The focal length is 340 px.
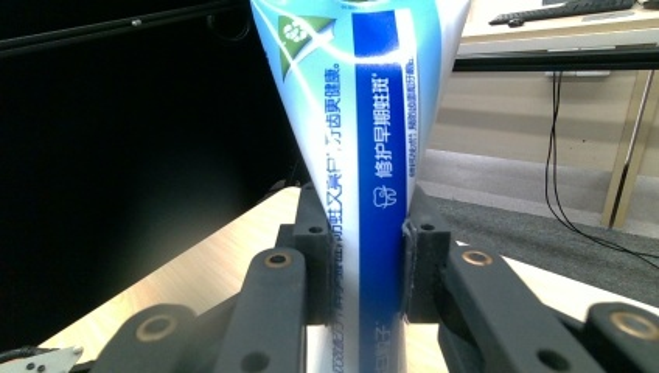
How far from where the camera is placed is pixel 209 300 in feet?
1.493

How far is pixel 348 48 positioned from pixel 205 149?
140.3 centimetres

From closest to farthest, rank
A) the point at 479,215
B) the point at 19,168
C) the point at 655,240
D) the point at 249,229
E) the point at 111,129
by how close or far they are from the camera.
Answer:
the point at 249,229, the point at 19,168, the point at 111,129, the point at 655,240, the point at 479,215

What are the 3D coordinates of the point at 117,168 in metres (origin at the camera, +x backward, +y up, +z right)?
(-1.156, 0.059, -0.728)

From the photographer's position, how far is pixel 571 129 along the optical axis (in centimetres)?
118.7

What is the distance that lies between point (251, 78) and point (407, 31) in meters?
1.486

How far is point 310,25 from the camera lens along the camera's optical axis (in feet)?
0.249

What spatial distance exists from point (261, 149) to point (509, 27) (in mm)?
1128

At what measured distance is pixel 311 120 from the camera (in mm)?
81

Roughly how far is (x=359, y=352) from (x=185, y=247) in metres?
1.508

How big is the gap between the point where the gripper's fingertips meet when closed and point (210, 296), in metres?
0.416

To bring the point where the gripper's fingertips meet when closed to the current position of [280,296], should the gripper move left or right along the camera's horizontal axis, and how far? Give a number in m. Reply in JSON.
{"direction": "left", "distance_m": 0.017}

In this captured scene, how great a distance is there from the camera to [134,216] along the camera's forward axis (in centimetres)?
124.4

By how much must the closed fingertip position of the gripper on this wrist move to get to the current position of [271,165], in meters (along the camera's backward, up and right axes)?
(-1.548, 0.106, -0.292)

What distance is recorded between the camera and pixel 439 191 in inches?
71.34

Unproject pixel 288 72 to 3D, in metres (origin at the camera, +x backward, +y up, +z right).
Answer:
(-0.079, 0.027, -0.010)

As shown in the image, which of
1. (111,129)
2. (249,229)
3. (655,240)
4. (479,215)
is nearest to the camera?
(249,229)

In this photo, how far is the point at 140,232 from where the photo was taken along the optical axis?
50.30 inches

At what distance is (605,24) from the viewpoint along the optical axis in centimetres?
98.1

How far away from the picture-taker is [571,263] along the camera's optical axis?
1.218m

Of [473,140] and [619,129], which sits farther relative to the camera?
[473,140]

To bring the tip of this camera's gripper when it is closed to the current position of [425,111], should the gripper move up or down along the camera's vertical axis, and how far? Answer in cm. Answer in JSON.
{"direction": "up", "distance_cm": 2.4}

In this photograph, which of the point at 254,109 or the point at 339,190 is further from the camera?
the point at 254,109

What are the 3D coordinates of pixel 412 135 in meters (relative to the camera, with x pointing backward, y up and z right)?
(-0.080, 0.012, 0.020)

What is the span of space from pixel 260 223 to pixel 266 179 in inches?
42.84

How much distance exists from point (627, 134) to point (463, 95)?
1.794 ft
